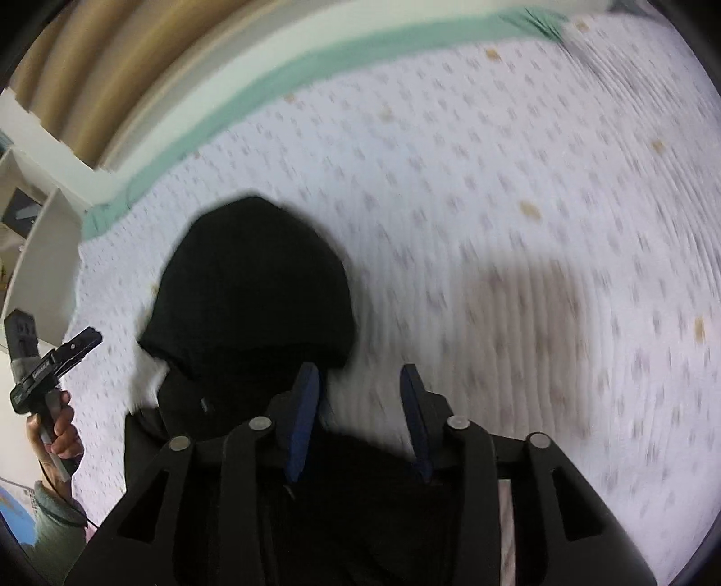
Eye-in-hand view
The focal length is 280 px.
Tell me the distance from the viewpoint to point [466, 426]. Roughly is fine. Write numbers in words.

three inches

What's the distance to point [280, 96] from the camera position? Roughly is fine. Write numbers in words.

seventeen inches

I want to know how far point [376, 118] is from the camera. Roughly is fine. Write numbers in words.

thirteen inches

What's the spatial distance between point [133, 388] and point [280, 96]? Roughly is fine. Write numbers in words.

twenty-five inches

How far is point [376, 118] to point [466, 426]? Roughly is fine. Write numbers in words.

fifteen inches

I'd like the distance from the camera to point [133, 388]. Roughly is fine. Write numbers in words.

fifteen inches

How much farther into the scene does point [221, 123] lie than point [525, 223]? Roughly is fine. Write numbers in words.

eleven inches

